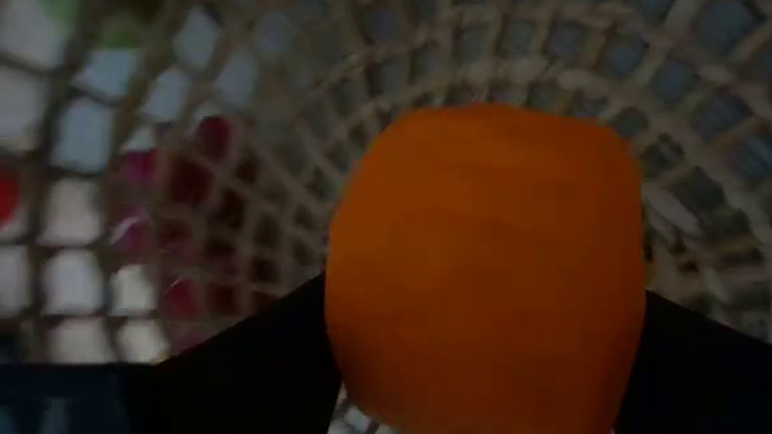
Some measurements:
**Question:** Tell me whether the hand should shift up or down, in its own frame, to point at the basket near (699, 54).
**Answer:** Move up.

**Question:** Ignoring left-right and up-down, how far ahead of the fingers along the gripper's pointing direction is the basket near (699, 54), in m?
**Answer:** Around 0.058 m forward.

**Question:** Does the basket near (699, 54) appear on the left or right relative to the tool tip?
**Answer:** Right, that's it.

